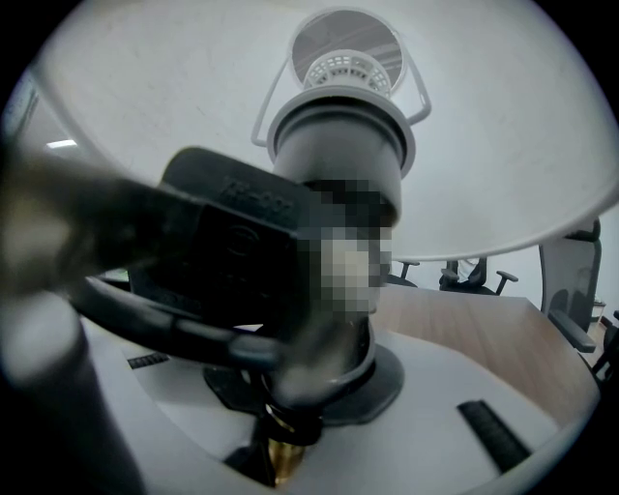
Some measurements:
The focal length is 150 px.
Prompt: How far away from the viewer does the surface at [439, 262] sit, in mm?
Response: 1142

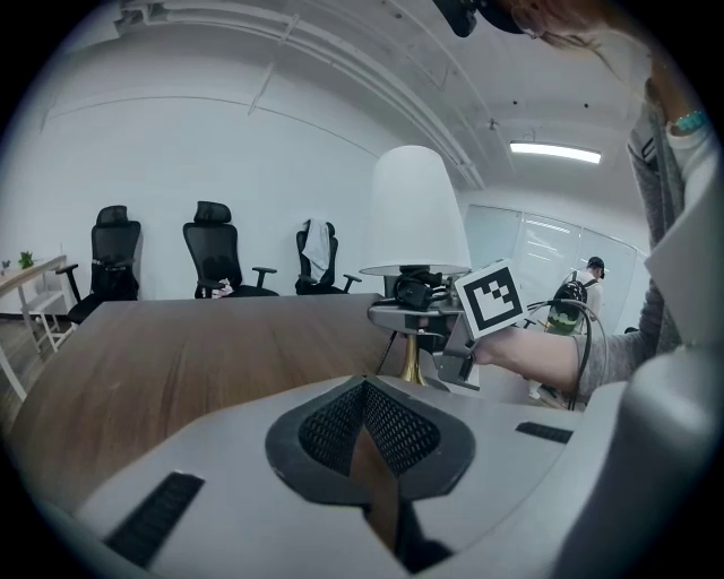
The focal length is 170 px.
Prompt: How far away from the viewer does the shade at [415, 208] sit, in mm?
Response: 178

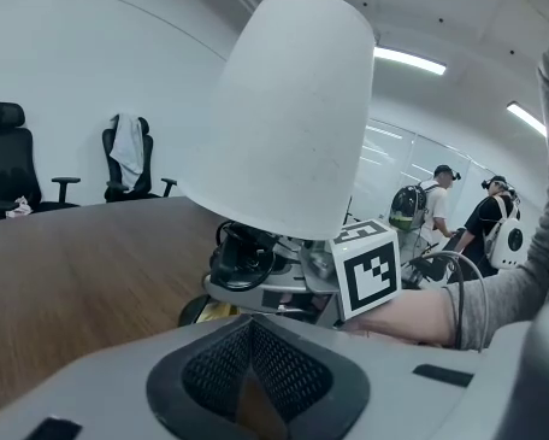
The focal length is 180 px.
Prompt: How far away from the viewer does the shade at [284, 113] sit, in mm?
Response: 102

